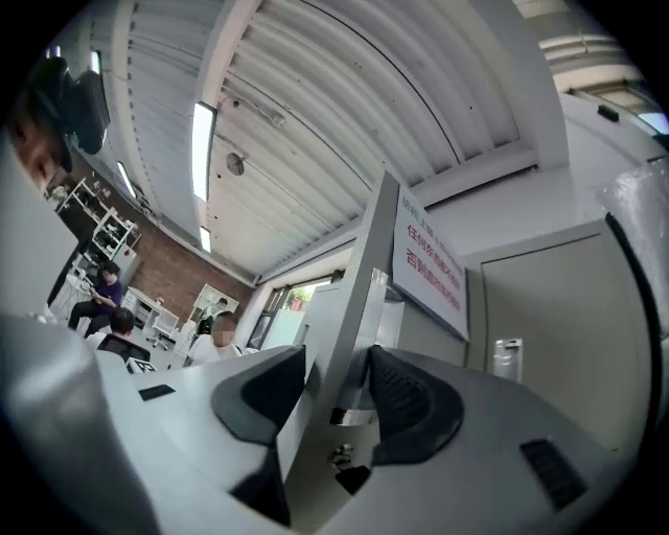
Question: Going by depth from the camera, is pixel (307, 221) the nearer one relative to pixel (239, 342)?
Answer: yep

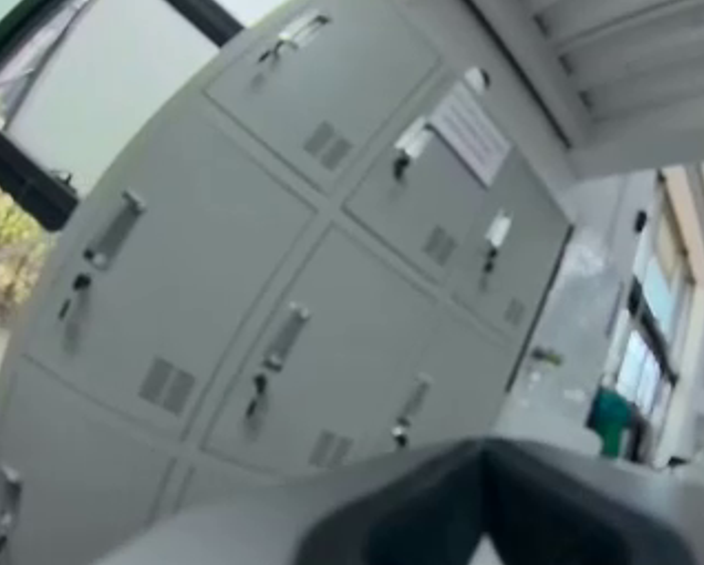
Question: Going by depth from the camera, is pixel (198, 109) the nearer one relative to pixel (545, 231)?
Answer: yep

